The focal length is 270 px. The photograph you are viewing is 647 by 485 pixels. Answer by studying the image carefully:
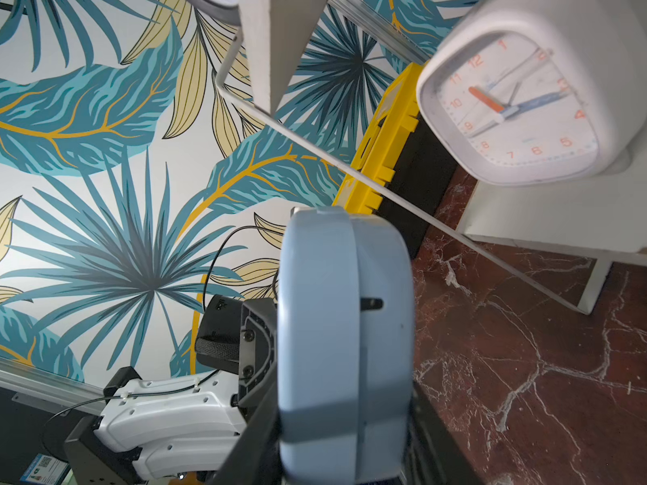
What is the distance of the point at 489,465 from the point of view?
271 mm

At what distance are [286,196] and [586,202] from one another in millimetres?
596

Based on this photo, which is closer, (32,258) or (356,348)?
(356,348)

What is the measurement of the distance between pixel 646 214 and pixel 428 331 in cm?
36.5

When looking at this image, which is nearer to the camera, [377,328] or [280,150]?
[377,328]

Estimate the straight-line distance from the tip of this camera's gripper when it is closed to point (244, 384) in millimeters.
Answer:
108

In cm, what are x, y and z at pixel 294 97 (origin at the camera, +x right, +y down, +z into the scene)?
(-6.8, -32.6, 65.9)

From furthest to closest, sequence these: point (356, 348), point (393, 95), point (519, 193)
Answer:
point (393, 95) > point (519, 193) > point (356, 348)

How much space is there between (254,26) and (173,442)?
1.423 feet

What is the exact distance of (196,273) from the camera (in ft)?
2.14

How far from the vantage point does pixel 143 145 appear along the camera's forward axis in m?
0.61

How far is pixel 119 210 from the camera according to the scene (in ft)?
2.00

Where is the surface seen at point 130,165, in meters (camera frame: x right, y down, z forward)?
(-0.404, -0.153, 0.605)

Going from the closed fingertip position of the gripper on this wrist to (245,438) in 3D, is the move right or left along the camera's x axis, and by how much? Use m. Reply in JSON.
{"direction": "left", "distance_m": 0.027}

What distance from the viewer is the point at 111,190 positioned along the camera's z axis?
604mm

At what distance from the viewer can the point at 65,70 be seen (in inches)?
22.36

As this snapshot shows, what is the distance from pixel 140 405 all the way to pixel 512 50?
0.46 m

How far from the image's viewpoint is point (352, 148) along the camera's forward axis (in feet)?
2.28

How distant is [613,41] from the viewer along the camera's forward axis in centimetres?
9.4

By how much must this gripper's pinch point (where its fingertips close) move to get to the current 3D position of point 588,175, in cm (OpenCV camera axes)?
(12.2, -8.0, 2.8)

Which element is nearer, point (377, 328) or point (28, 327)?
point (377, 328)

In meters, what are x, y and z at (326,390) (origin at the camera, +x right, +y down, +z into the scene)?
(0.001, 0.037, 0.074)

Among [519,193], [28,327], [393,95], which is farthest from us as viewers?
[28,327]

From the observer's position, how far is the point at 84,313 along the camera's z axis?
62.1 centimetres

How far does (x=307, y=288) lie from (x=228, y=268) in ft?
2.07

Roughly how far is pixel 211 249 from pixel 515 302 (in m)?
0.60

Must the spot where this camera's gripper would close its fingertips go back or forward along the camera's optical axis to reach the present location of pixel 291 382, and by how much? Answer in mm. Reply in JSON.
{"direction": "back", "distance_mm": 22}
